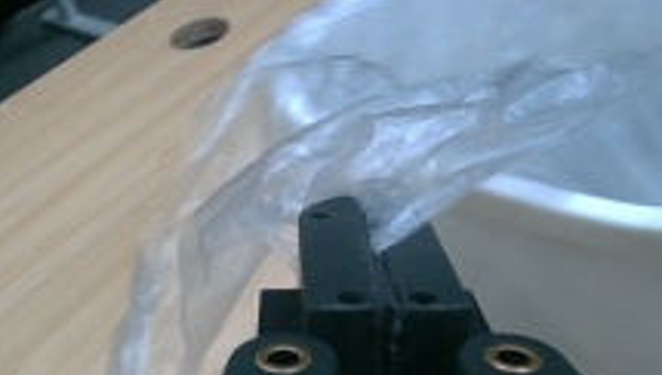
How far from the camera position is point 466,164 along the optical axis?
11.5 centimetres

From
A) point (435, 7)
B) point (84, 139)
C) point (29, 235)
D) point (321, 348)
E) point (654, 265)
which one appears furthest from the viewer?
point (84, 139)

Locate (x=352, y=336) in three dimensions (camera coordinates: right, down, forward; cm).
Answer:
(0.3, 1.9, 8.3)

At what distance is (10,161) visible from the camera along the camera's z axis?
456 mm

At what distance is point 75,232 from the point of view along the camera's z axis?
0.387 m

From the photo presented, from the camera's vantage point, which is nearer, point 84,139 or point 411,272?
point 411,272

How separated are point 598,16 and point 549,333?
11.0 cm

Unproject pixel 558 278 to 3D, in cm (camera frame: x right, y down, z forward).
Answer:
(4.5, 1.8, 13.3)

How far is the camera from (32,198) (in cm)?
41.8

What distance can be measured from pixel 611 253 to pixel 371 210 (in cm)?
4.0

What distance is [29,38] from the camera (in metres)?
2.230

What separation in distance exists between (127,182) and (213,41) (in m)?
0.166

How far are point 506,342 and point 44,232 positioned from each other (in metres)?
0.367

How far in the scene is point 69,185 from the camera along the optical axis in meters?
0.421

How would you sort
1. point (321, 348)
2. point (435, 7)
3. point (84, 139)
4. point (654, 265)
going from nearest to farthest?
point (321, 348), point (654, 265), point (435, 7), point (84, 139)

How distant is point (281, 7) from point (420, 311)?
503mm

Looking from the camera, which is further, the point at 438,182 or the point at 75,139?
the point at 75,139

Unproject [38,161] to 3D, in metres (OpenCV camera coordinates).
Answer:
(-0.199, -0.018, 0.450)

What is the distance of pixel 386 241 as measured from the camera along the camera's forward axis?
10.6 cm

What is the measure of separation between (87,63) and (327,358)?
0.523m

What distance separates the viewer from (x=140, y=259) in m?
0.355

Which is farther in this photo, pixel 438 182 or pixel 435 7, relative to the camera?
pixel 435 7

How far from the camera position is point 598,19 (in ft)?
0.709
